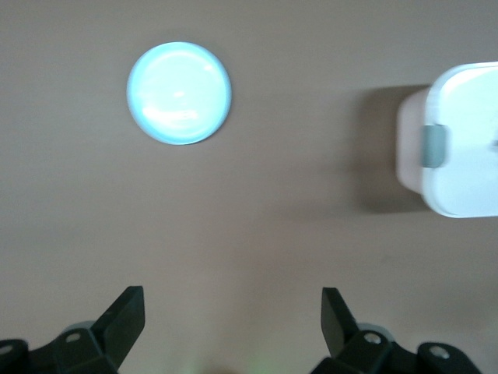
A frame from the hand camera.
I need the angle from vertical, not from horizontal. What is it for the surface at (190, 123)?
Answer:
Around 89°
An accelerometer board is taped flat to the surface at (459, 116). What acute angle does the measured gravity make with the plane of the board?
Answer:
Around 89°
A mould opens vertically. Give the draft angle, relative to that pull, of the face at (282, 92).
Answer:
Around 90°
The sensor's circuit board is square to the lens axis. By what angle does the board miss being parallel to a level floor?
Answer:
Around 10°
